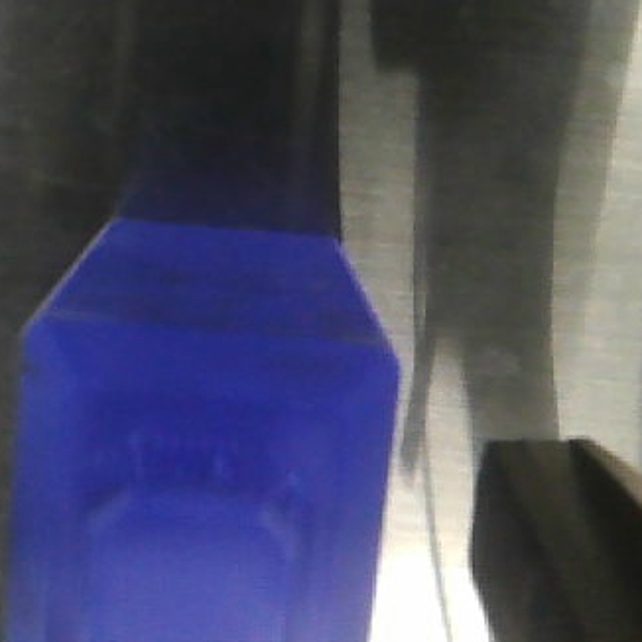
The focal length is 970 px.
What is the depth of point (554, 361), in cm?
17.5
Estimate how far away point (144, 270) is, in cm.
13.8
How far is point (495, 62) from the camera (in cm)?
16.8
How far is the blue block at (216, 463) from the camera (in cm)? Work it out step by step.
Real span ≈ 4.2 cm
Endpoints: (18, 446), (385, 479)
Apparent span = √((385 - 18)² + (479 - 446)²) = 368 px
Depth = focal length × real span / apparent span = 970 × 4.2 / 368 = 11.1 cm
